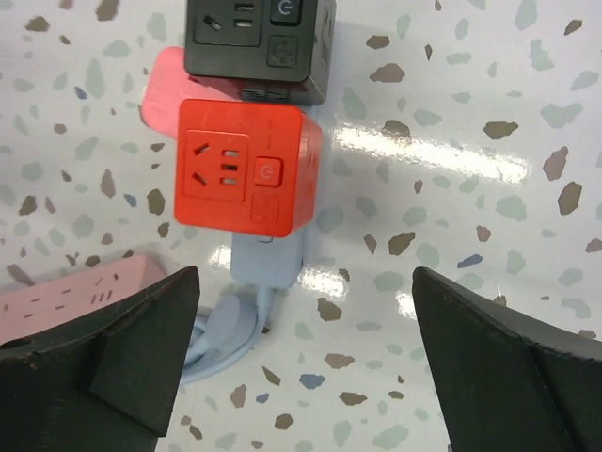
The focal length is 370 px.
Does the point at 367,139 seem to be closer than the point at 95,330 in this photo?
No

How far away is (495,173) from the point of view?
0.761 feet

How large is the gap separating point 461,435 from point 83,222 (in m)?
0.290

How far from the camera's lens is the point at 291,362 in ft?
0.899

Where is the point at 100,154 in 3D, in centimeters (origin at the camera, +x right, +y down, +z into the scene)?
(-15.5, -5.7, 27.3)

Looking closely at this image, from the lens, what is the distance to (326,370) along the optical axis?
27.0 cm

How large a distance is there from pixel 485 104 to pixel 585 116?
58mm

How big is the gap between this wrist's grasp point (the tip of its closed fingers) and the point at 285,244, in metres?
0.086

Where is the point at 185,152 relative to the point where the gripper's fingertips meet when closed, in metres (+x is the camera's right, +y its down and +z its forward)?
(-0.056, -0.055, 0.022)

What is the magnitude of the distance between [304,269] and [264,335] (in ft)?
0.195

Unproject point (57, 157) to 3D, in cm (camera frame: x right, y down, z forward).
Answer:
(-19.1, -5.6, 27.9)

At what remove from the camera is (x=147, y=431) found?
0.338ft

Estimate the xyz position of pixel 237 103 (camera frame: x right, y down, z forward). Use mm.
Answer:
(-31, -56, 162)

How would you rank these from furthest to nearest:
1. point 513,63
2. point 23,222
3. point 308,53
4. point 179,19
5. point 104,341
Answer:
point 23,222 > point 179,19 > point 513,63 > point 308,53 > point 104,341

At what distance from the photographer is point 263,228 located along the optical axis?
17.0 cm

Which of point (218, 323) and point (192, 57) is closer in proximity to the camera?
point (192, 57)

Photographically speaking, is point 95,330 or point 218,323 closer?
point 95,330

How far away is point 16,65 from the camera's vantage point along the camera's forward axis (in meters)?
0.273

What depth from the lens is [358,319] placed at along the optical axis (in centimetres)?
26.1

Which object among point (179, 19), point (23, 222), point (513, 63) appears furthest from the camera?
point (23, 222)

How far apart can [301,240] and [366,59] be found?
123 mm

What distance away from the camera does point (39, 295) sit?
0.270 meters

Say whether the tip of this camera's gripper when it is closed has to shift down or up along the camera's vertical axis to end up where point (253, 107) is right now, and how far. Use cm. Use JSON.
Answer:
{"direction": "up", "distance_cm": 7.2}

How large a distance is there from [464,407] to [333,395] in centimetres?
19.0

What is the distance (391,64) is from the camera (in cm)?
23.2

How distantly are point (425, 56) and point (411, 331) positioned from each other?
7.11 inches

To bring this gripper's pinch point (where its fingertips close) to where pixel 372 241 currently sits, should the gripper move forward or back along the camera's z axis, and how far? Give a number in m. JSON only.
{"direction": "forward", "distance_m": 0.102}
